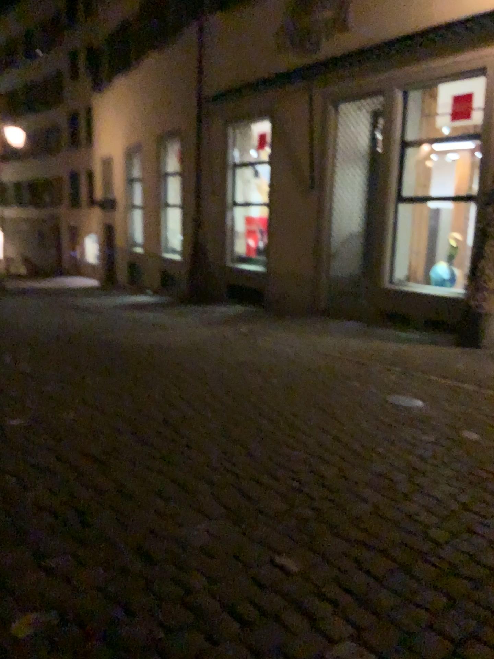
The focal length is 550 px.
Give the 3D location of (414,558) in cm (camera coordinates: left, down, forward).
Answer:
(-73, 103, 241)

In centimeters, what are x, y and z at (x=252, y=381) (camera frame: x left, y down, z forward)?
(-5, 52, 489)

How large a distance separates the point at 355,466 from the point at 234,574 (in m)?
1.40

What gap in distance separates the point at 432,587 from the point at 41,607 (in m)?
1.50

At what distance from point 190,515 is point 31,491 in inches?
33.7

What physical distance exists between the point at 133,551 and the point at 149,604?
0.38 meters

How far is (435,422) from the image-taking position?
4324mm

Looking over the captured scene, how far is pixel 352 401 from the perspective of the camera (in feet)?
15.1

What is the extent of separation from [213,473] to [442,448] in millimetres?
1696

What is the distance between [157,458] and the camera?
3322 millimetres

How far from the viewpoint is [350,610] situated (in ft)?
6.68

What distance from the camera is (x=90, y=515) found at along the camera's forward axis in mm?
2611

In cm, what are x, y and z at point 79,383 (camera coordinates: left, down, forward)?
(136, 50, 453)

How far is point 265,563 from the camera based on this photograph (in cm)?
230

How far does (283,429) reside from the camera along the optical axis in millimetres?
3980

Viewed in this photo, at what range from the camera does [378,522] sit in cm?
271

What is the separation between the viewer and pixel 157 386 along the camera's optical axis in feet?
15.1
